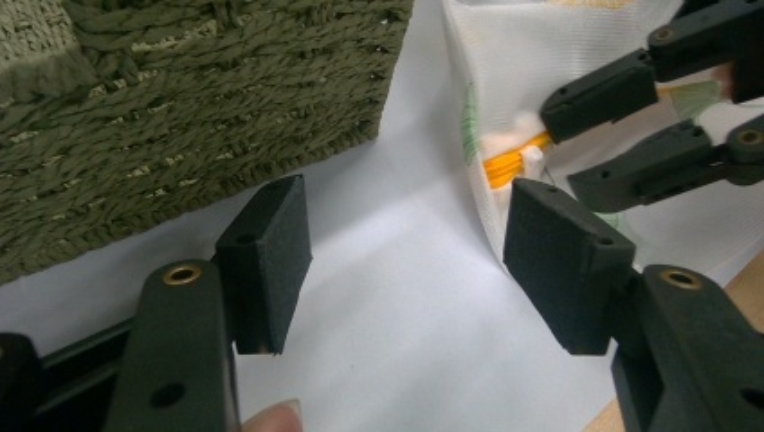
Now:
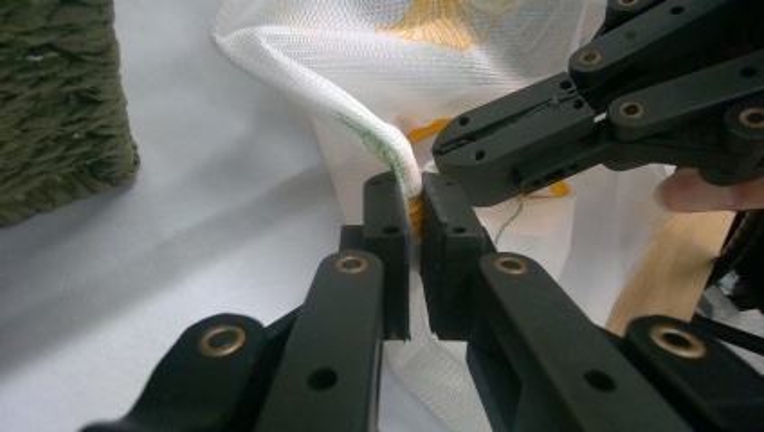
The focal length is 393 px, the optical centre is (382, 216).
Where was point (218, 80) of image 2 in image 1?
[415, 77]
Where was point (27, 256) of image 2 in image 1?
[331, 177]
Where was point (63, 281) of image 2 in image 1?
[350, 191]
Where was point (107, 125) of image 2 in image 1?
[381, 93]
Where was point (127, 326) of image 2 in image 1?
[384, 218]
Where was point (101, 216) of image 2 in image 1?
[363, 157]
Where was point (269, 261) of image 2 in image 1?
[462, 187]
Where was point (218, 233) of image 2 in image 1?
[428, 169]
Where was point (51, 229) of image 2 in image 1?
[340, 163]
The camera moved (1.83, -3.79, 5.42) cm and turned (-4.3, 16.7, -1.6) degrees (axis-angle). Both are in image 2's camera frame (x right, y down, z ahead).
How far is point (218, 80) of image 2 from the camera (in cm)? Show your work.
Same point in image 1: (415, 77)
Lens distortion: small
Corrected for the turn = (415, 77) rotated by (4.3, -16.7, 1.6) degrees = (303, 39)
Shift in x = 303 − 218 = 85 px
Pixels from centre = 303 − 382 = -79 px
Depth = (focal length × move right − pixels from centre × move ahead) ÷ shift = (393 × 1.83 − (-79) × 5.42) ÷ 85 = (719.19 − (-428.18)) ÷ 85 = 1147.37 ÷ 85 = 13.5 cm
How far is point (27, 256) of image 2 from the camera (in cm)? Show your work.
Same point in image 1: (331, 177)
Lens distortion: small
Corrected for the turn = (331, 177) rotated by (4.3, -16.7, 1.6) degrees = (207, 139)
Shift in x = 207 − 27 = 180 px
Pixels from centre = 207 − 382 = -175 px
Depth = (focal length × move right − pixels from centre × move ahead) ÷ shift = (393 × 1.83 − (-175) × 5.42) ÷ 180 = (719.19 − (-948.5)) ÷ 180 = 1667.69 ÷ 180 = 9.3 cm
